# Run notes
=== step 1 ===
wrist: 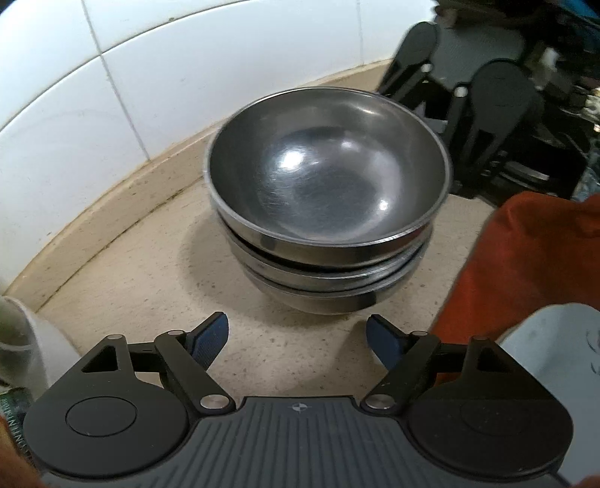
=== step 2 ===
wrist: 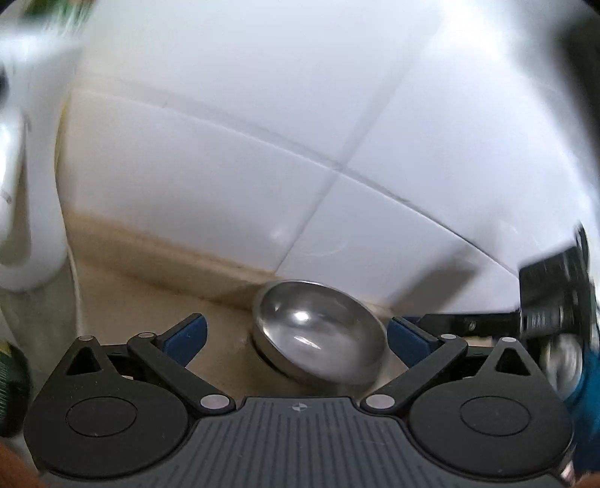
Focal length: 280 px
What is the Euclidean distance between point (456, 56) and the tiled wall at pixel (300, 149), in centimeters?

19.0

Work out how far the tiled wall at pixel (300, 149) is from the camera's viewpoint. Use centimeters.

25.4

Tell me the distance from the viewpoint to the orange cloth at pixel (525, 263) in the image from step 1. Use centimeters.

15.1

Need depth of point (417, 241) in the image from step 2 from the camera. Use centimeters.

33.9

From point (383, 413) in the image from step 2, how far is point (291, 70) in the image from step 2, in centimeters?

24.5

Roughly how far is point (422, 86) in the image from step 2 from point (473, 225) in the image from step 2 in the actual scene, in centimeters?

21.0

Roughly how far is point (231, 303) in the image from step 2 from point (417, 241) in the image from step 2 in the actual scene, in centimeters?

23.9

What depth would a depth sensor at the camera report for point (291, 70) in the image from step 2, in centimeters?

20.4

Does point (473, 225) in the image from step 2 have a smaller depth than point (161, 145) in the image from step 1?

Nope

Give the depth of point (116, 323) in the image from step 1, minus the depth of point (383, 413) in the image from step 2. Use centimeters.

12.6

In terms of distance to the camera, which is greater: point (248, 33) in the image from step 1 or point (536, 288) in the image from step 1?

point (248, 33) in the image from step 1

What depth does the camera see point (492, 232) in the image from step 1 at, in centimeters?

17.5

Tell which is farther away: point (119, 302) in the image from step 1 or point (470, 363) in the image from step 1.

point (119, 302) in the image from step 1

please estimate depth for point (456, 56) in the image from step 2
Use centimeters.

19.3

